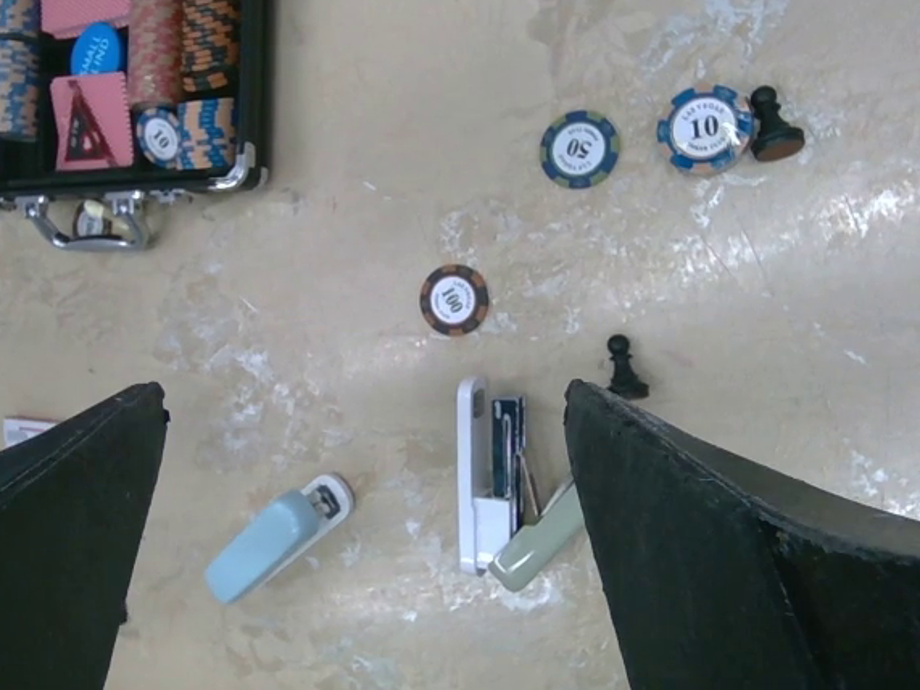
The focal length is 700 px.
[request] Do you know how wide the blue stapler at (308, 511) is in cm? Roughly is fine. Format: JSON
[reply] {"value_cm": 3}
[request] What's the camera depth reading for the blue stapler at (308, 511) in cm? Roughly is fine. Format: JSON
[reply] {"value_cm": 39}
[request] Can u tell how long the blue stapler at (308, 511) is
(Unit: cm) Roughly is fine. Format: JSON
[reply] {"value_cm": 11}
